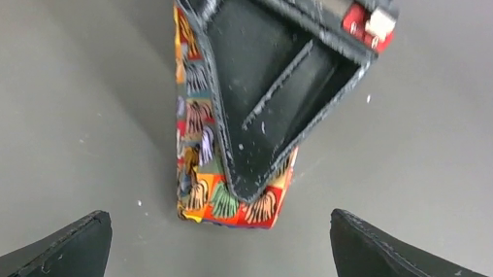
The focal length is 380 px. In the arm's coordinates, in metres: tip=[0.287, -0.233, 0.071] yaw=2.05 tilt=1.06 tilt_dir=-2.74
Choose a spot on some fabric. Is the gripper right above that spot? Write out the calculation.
Fabric: at (206, 200)
Where the gripper would land: (210, 224)
Offset right in the picture ≈ -0.003 m
Offset up in the picture ≈ 0.010 m
Picture right, in the arm's axes = (cos(yaw), sin(yaw)) = (cos(2.05), sin(2.05)) = (-0.461, 0.887)
Picture up, in the arm's axes = (-sin(yaw), cos(yaw)) = (-0.887, -0.461)
Move = offset right × picture right + offset up × picture up = -0.003 × (-0.461, 0.887) + 0.010 × (-0.887, -0.461) = (-0.007, -0.007) m
New position = tip + move = (0.287, -0.233) + (-0.007, -0.007) = (0.280, -0.240) m
Length of the move = √((-0.007)² + (-0.007)²) = 0.010 m
Lined up (within 0.02 m)? 0.010 < 0.02, so yes
